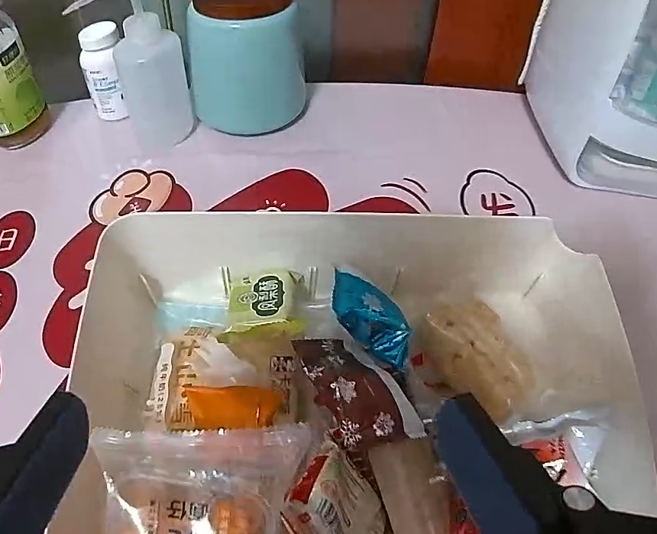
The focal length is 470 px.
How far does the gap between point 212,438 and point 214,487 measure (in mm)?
24

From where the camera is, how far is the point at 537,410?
0.270 meters

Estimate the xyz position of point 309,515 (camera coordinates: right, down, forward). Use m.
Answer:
(-0.005, 0.109, 0.187)

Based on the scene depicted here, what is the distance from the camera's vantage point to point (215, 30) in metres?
0.341

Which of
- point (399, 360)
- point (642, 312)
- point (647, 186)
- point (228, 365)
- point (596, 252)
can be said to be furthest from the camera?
point (647, 186)

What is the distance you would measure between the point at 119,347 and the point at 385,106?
0.359 metres

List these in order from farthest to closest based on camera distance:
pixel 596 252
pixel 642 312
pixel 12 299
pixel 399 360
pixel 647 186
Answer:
1. pixel 647 186
2. pixel 596 252
3. pixel 642 312
4. pixel 12 299
5. pixel 399 360

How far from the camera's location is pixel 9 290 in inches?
12.50

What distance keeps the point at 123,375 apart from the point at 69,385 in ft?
0.199

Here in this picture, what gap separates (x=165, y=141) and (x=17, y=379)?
25.3 cm

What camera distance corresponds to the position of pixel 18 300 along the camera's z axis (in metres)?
0.313

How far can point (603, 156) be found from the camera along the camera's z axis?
391 millimetres

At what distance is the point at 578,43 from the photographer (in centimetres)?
35.0

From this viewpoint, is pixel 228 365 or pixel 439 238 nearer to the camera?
pixel 228 365

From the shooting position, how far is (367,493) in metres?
0.225

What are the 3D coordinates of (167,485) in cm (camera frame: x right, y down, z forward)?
(-7.0, 9.9, 18.6)

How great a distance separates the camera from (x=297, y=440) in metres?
0.209

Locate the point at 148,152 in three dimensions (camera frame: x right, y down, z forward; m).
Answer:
(-0.168, -0.110, 0.412)

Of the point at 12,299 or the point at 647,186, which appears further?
the point at 647,186

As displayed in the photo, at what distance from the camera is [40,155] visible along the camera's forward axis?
40.6 centimetres

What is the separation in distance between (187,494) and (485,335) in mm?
200

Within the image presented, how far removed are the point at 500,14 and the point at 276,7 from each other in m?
0.273

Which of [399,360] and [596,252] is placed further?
[596,252]
